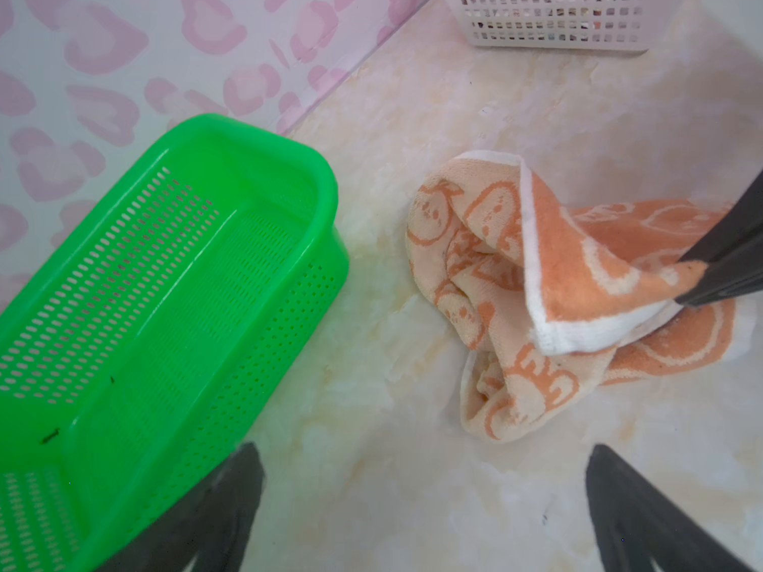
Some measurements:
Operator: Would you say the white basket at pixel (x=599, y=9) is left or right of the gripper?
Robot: Right
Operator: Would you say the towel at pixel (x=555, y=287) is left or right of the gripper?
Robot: Right
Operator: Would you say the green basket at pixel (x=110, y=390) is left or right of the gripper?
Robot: Left
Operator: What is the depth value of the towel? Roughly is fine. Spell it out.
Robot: Twelve centimetres
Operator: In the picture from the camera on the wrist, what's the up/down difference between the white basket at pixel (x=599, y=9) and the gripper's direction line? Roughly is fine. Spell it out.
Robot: Up fourteen centimetres
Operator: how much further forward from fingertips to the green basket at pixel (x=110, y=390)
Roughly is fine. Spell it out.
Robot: Twenty-one centimetres
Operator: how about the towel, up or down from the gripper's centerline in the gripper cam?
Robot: Up
